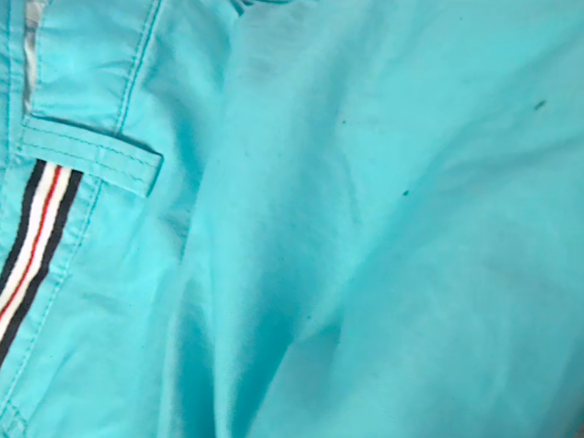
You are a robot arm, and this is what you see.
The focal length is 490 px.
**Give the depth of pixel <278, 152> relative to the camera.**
5.5 inches

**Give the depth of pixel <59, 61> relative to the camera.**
6.8 inches

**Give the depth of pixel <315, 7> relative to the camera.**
6.4 inches

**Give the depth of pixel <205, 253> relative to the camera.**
5.6 inches

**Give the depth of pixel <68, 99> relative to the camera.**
6.8 inches

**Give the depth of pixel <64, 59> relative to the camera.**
6.8 inches

